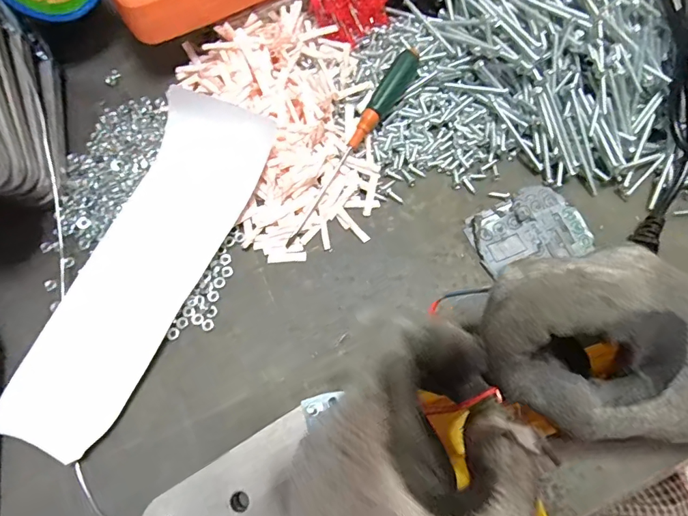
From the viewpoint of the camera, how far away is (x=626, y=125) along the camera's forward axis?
291 millimetres

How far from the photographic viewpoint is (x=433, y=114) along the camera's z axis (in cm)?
30.5

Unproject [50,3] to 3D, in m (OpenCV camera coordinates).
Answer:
(-0.184, -0.160, 0.279)

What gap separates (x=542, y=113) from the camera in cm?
28.9

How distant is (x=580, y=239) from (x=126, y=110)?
12.42 inches

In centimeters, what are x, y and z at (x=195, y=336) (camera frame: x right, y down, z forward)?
(-8.7, 4.6, 26.0)

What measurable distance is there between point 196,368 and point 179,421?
0.095ft

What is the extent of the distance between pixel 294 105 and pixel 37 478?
0.25 metres

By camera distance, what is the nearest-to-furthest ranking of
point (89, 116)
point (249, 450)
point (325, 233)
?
point (249, 450) → point (325, 233) → point (89, 116)

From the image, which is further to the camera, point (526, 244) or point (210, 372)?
point (526, 244)

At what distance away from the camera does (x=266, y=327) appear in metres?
0.26

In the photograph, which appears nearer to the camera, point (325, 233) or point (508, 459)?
point (508, 459)

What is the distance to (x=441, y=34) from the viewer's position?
0.30 meters

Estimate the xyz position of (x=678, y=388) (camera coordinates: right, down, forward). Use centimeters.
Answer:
(12.1, 4.7, 16.1)

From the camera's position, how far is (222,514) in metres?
0.21

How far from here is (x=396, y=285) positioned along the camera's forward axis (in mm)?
276

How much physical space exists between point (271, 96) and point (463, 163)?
133 millimetres

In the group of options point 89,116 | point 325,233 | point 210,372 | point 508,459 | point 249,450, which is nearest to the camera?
point 508,459

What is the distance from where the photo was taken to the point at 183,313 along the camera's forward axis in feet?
0.86

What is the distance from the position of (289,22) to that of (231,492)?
29.2 centimetres

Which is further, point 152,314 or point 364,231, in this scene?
point 364,231

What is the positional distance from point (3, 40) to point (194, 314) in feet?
0.62

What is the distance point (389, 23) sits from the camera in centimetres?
30.8
